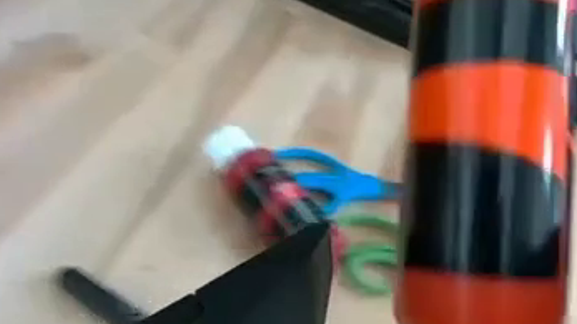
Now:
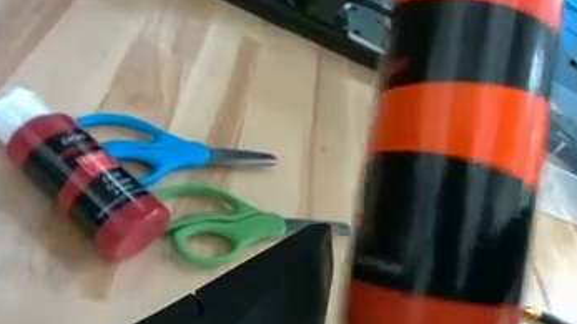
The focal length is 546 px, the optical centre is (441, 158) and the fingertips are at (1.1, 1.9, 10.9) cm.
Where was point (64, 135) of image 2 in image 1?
[264, 166]
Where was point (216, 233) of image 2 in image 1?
[387, 262]
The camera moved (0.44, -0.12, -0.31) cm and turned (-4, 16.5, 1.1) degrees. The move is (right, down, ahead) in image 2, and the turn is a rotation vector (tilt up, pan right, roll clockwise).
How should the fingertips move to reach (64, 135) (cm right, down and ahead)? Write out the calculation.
Match in image 1: (264, 166)
Lens distortion: small
With the camera's turn undone = (264, 166) rotated by (4, -16.5, -1.1) degrees = (66, 131)
Parallax in y = 131 − 135 = -4 px, too small to triangulate
Depth ≈ 26.0 cm
Right of the camera ≈ -18.2 cm
Down from the camera ≈ -1.1 cm
Offset = (right, down, depth) − fingertips = (-18.2, -1.1, 26.0) − (1.1, 1.9, 10.9) = (-19.3, -3.0, 15.1) cm
Between the fingers? no
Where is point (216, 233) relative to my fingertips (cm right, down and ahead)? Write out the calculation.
Match in image 1: (387, 262)
Lens distortion: small
With the camera's turn undone = (387, 262) rotated by (4, -16.5, -1.1) degrees = (222, 231)
Parallax in x = 222 − 216 = 6 px, too small to triangulate
Depth ≈ 30.7 cm
Right of the camera = (x − centre x) × depth / focal length = (216 − 441) × 30.7 / 546 = -12.7 cm
Down from the camera = (y − centre y) × depth / focal length = (233 − 158) × 30.7 / 546 = 4.2 cm
Offset = (right, down, depth) − fingertips = (-12.7, 4.2, 30.7) − (1.1, 1.9, 10.9) = (-13.8, 2.3, 19.8) cm
Between the fingers? no
